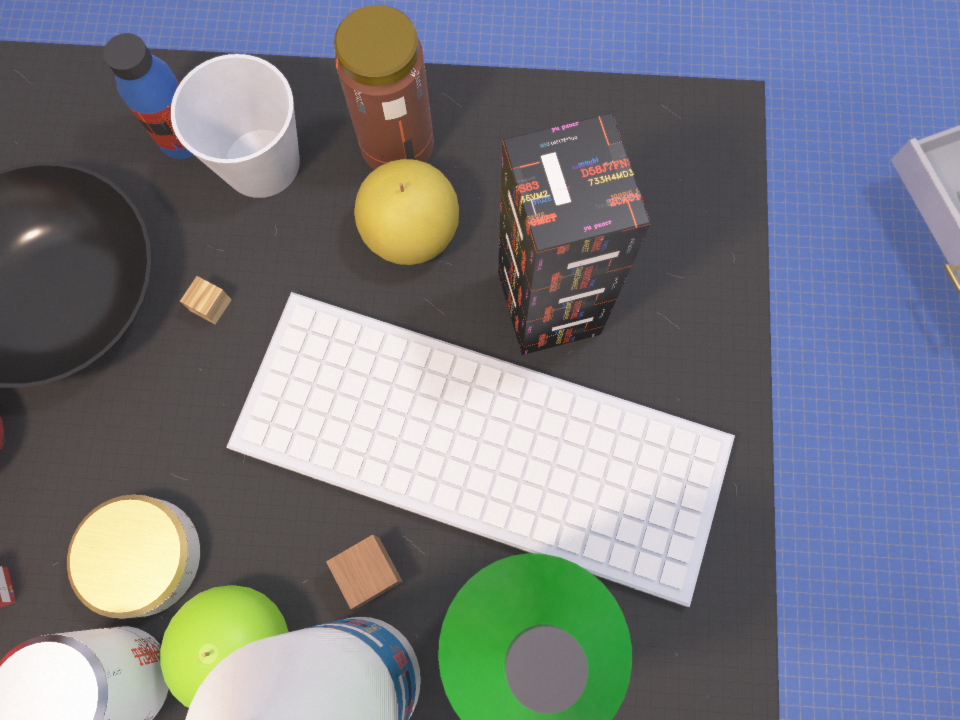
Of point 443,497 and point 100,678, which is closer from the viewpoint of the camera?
point 100,678

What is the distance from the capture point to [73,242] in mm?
682

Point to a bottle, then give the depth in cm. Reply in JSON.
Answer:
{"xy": [535, 647], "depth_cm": 30.8}

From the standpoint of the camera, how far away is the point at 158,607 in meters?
0.587

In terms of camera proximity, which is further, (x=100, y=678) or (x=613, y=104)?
(x=613, y=104)

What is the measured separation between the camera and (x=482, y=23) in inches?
72.00

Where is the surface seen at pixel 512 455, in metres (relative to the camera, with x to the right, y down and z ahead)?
(0.024, 0.071, 0.621)

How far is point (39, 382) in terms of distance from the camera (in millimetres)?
607

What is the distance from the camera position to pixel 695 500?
2.007ft

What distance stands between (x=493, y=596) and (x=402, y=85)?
367 mm

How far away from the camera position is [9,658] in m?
0.500

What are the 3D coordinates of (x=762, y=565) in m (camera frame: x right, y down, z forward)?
(0.207, 0.151, 0.616)

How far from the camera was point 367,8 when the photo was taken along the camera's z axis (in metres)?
0.573

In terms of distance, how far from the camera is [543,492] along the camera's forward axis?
2.025 feet

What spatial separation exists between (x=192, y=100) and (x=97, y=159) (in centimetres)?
12.4

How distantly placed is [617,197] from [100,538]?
0.424 m

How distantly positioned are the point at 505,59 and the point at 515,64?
2.5 cm

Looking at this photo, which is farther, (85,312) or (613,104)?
(613,104)

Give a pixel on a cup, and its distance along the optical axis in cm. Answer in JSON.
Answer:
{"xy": [239, 123], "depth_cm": 69.4}
